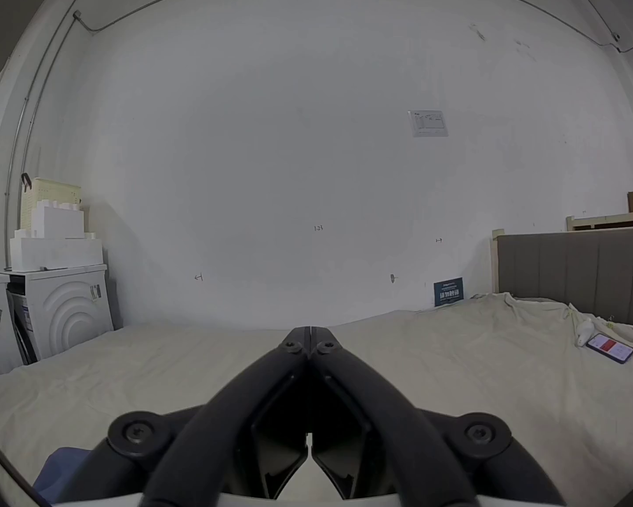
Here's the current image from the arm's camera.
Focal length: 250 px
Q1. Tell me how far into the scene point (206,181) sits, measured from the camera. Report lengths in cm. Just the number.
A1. 117.8

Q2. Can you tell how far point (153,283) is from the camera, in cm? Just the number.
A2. 121.6

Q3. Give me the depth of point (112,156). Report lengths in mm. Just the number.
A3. 1170

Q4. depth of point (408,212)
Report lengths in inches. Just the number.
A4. 46.5

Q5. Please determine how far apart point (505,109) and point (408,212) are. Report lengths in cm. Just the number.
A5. 105.6

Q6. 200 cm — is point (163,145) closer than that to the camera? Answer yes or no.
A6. Yes

